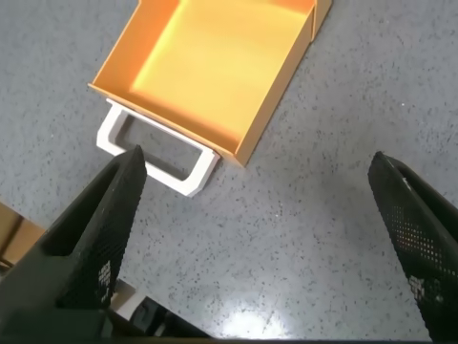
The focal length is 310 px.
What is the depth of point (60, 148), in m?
0.416
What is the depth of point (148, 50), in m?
0.404
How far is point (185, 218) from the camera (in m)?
0.361
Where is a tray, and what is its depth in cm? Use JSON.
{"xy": [207, 66], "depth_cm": 39.6}
